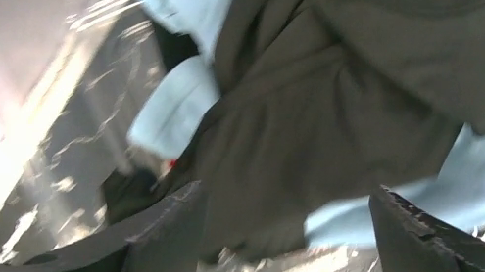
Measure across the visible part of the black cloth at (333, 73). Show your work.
Real size: about 15.5 cm
Edge pixels: (228, 14), (453, 141)
Size in pixels = sqrt((453 - 228)^2 + (141 - 14)^2) = 258 px
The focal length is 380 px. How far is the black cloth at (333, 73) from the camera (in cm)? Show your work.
Depth = focal length * real size / size in pixels = 380 * 15.5 / 258 = 22.8 cm
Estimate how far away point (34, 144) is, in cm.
34.5
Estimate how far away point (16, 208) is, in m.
0.34
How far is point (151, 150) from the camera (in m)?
0.32
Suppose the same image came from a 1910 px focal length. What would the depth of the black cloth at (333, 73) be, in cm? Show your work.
Depth = focal length * real size / size in pixels = 1910 * 15.5 / 258 = 114.7 cm
